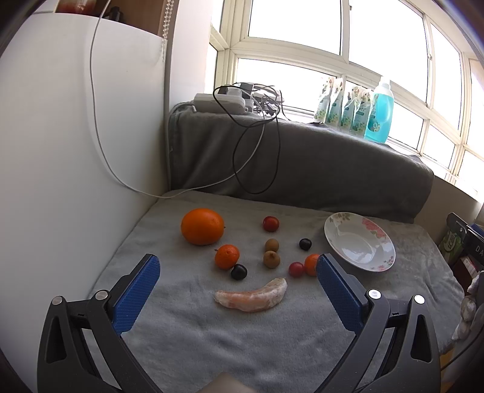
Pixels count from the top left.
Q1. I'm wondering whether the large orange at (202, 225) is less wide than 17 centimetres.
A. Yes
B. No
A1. A.

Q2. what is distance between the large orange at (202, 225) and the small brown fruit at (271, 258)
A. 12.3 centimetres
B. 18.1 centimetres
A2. A.

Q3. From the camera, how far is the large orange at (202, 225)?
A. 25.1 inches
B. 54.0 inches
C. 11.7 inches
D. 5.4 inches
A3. C.

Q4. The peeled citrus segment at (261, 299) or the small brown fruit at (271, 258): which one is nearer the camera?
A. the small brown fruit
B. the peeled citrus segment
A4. B.

